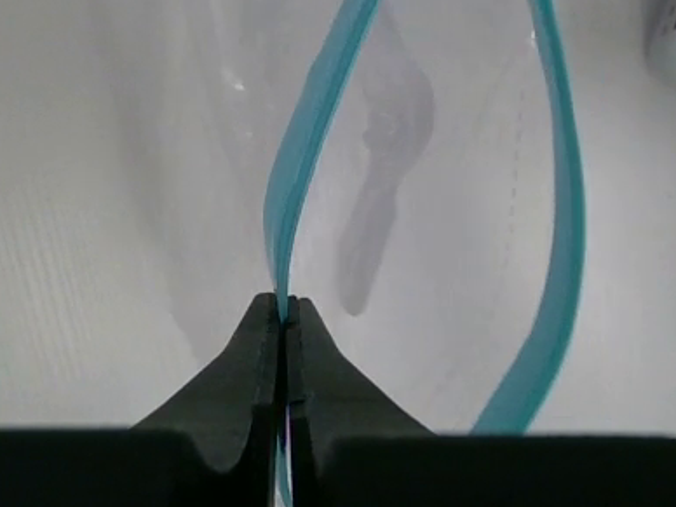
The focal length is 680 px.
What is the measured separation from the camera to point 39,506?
0.100ft

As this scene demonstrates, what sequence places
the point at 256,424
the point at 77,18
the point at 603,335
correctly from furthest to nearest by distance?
1. the point at 603,335
2. the point at 77,18
3. the point at 256,424

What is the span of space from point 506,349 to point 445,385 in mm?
39

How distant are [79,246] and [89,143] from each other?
51mm

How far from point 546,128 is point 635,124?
0.170ft

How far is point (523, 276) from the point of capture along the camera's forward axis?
37.7 cm

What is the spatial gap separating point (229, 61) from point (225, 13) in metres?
0.023

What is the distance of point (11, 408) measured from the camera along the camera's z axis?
0.333 meters

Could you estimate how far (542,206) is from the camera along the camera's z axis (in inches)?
14.66

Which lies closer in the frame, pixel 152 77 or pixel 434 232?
pixel 152 77

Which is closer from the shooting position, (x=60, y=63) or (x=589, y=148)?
(x=60, y=63)

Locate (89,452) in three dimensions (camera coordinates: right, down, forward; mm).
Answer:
(-12, 10, 33)

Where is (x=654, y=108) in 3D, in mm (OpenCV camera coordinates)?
(171, -79, 375)

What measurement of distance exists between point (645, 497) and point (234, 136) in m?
0.314

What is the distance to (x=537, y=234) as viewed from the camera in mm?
374

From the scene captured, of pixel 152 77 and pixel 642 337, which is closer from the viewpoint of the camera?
pixel 152 77

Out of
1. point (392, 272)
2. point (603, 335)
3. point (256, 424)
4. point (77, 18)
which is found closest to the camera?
point (256, 424)

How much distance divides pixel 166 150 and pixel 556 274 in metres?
0.220

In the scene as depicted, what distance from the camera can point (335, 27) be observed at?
1.092 feet

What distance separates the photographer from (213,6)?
32.0 cm

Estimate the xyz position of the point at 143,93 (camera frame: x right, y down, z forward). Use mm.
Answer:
(-94, -77, 320)

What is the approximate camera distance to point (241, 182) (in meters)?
0.337

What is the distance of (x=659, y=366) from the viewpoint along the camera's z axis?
0.404 metres
